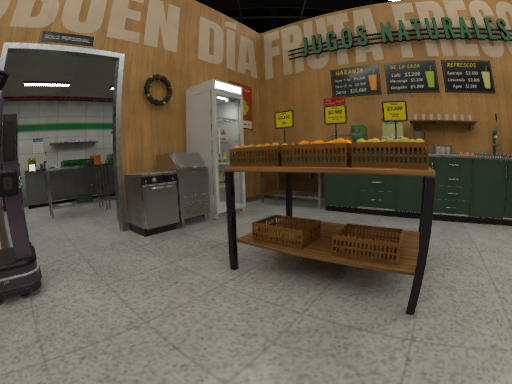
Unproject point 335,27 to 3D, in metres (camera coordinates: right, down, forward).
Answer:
(1.486, -3.074, 3.769)

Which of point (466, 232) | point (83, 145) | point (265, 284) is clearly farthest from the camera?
point (83, 145)

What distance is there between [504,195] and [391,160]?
272.8 centimetres

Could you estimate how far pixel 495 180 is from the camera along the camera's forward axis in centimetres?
212.5

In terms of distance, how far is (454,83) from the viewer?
272.3 centimetres

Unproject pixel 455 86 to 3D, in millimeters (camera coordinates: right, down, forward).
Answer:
(3091, -1635, 2723)

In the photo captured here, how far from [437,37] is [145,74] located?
4.473 metres

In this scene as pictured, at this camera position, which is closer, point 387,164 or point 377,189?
point 387,164

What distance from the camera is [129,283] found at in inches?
60.09

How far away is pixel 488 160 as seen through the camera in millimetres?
2165

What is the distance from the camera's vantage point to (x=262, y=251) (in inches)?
86.32

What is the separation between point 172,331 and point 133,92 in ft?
9.471

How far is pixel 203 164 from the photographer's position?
126.37 inches

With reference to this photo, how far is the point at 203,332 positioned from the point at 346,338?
0.689 meters

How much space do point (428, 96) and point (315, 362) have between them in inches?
157.10

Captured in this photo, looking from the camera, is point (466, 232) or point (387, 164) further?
point (466, 232)

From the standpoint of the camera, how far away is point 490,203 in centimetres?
219.5

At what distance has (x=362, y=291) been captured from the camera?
137.5 cm

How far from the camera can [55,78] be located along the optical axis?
3.923 m

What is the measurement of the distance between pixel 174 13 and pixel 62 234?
3641mm

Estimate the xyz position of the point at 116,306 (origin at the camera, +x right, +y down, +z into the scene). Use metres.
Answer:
(-0.839, 0.689, 1.221)

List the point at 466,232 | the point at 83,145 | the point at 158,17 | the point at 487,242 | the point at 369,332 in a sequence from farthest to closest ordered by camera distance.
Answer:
the point at 83,145
the point at 158,17
the point at 466,232
the point at 487,242
the point at 369,332

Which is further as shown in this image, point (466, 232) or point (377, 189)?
point (377, 189)
